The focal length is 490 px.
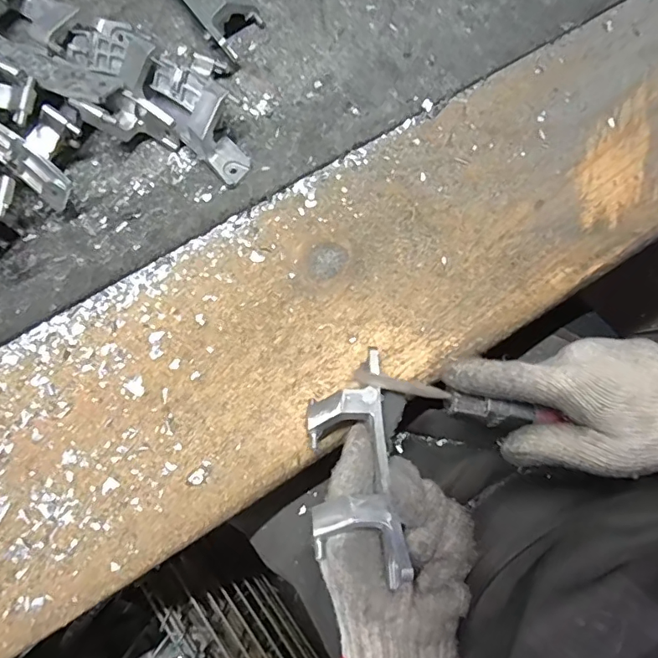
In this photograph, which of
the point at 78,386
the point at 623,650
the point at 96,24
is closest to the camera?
the point at 623,650

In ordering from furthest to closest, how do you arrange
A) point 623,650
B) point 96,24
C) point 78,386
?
point 96,24, point 78,386, point 623,650

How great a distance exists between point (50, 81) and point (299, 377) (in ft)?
0.974

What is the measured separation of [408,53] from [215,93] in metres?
0.186

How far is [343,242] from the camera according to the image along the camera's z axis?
0.398m

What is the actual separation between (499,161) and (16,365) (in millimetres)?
420

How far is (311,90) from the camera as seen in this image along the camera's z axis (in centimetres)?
43.3

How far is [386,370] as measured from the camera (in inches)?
14.84

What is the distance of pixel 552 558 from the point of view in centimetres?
33.2

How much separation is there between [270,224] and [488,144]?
7.80 inches

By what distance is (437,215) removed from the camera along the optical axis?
404 millimetres

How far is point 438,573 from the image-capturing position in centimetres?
27.5

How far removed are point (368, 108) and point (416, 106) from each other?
1.62 inches

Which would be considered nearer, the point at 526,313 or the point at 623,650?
the point at 623,650

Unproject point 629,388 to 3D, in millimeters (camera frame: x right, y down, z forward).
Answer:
(191, 38, 311)

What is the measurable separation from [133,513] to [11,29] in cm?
43.4

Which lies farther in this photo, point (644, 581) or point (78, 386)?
point (78, 386)

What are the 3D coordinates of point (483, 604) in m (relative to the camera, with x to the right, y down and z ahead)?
(0.116, 0.207, 0.369)

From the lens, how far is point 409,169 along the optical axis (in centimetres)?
41.4

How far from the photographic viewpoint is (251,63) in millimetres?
441

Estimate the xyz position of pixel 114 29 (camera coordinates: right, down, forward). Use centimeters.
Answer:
(-18.1, -25.2, 41.3)

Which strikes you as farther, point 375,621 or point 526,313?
point 526,313

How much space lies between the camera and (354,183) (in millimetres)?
410
